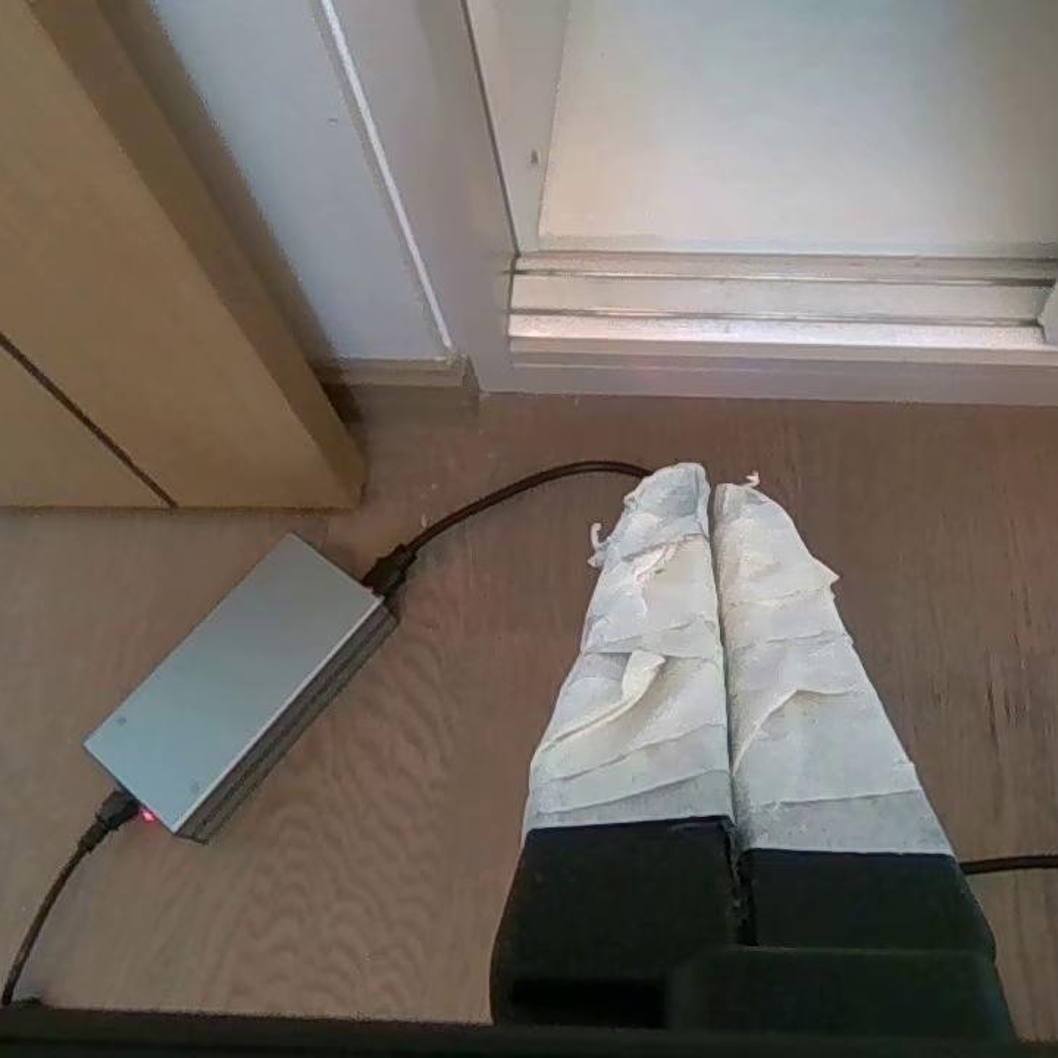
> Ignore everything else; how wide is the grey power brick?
0.109 meters
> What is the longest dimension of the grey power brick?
0.211 meters
